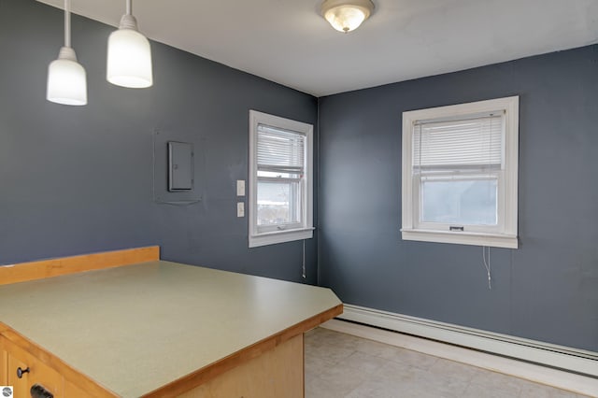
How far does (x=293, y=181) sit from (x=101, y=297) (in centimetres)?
249

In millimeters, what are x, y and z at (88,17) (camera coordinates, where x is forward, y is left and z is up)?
(2156, 1203, 1037)

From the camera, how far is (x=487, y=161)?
3098mm

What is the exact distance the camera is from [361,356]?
305 cm

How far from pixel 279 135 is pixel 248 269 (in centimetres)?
130

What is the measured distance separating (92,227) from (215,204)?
0.94m

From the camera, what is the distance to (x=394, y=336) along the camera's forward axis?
3398 mm

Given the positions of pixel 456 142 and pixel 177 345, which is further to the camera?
pixel 456 142

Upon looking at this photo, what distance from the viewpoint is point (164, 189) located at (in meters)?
2.56

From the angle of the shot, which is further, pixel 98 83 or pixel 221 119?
pixel 221 119

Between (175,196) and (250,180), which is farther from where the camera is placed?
(250,180)

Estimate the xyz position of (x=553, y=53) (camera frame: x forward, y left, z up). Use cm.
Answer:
(279, -188, 107)

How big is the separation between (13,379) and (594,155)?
352 cm

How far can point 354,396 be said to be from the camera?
8.05ft

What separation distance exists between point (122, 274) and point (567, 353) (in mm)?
3055

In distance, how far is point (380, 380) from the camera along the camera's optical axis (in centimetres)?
266

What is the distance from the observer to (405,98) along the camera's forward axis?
3486 millimetres

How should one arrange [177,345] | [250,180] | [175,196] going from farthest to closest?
[250,180], [175,196], [177,345]

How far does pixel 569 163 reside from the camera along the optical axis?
9.05ft

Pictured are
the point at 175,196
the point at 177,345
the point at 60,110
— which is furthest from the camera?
the point at 175,196

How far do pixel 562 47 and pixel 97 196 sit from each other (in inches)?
129

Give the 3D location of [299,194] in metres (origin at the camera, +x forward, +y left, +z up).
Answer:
(3.91, 0.00, 0.04)

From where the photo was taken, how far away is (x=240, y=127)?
3.14m
